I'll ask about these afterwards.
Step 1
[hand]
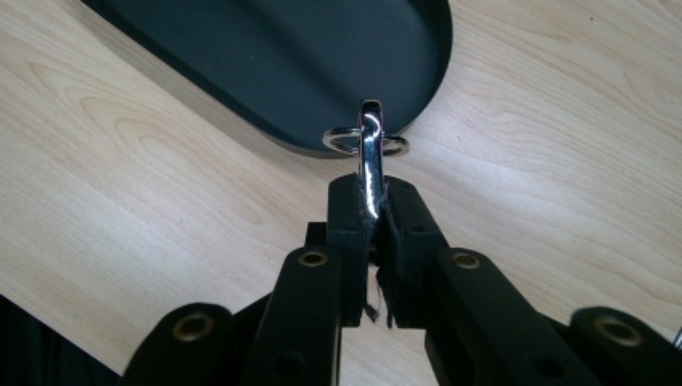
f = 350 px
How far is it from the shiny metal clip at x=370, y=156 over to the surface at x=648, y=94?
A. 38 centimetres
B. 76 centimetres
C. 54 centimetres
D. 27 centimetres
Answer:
D
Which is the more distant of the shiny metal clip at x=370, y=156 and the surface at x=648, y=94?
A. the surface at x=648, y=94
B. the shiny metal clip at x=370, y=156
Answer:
A
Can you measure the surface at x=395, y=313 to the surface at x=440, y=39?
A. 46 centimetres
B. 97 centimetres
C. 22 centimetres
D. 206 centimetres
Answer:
C
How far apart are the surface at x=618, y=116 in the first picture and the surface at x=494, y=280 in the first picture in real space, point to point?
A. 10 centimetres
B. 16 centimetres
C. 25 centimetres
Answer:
C
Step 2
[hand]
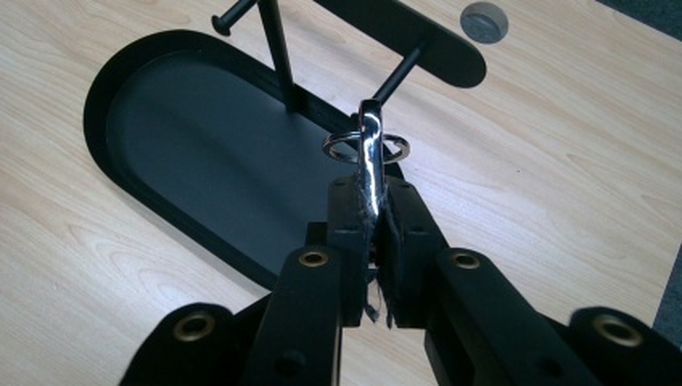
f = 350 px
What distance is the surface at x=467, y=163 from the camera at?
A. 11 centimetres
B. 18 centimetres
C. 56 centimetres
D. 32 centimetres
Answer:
D
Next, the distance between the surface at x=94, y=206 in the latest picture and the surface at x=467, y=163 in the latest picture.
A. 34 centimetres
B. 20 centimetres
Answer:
A
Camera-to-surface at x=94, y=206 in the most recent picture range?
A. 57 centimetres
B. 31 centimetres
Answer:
B
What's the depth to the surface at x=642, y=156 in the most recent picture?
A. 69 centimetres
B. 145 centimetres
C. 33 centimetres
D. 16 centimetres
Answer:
C
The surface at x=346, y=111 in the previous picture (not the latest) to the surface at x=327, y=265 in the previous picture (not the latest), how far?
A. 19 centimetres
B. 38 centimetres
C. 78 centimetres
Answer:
A
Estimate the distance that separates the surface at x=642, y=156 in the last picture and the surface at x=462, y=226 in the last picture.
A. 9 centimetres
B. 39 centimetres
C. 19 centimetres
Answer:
C
